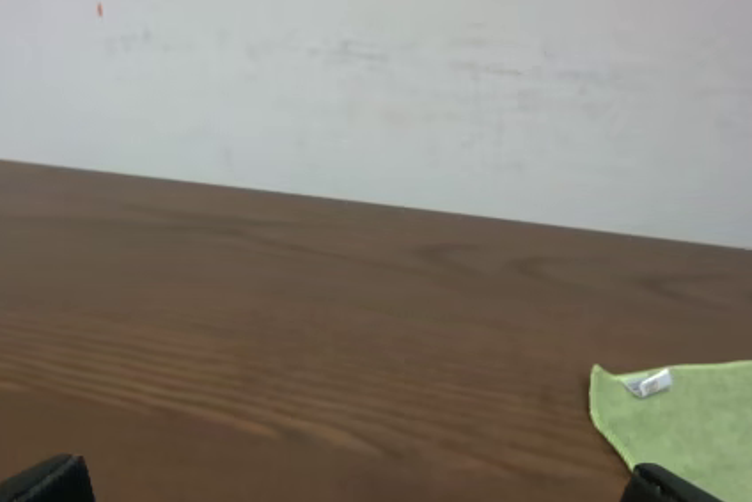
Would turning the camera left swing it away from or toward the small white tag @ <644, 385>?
Away from
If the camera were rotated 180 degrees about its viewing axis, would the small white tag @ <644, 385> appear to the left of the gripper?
Yes
